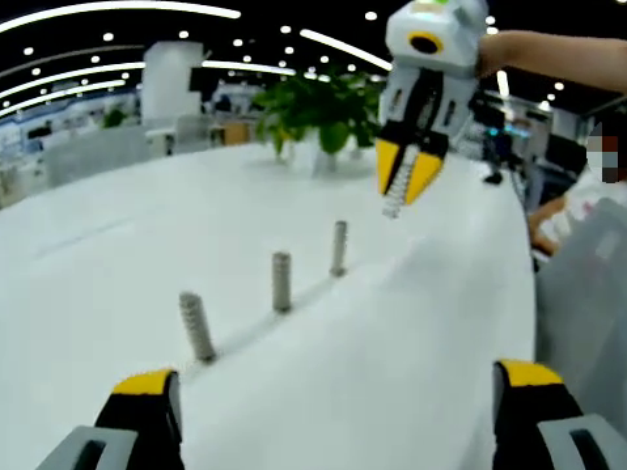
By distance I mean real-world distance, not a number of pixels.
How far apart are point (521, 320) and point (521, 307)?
0.087 ft

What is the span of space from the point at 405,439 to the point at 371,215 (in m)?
0.369

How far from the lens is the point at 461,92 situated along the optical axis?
7.48 inches

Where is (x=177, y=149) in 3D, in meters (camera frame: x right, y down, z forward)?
(-1.465, -0.911, 2.632)

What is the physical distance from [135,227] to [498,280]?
0.524 meters

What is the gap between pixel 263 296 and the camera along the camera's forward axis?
0.253 m

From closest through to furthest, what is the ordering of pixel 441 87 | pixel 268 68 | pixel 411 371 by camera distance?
pixel 411 371 → pixel 441 87 → pixel 268 68

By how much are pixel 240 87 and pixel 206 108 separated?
0.973 meters

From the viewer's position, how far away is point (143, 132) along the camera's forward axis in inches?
35.94

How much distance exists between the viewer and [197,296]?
0.524 feet

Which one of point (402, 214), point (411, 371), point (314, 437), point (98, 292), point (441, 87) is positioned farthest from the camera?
point (402, 214)

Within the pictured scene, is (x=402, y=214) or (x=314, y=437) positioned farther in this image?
(x=402, y=214)

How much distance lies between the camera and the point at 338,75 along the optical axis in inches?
23.89

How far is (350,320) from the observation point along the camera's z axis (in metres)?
0.229

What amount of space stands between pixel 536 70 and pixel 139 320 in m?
0.488

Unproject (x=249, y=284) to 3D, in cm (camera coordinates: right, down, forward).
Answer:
(-6.4, 4.9, 26.8)

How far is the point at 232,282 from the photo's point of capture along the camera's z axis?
0.888 feet

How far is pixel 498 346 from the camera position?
0.621 ft

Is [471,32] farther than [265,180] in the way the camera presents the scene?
No

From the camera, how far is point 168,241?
0.341 meters

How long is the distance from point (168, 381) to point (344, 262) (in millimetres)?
249

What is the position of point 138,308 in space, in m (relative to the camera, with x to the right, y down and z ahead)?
(-0.167, 0.067, 0.218)

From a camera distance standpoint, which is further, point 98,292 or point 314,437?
point 98,292
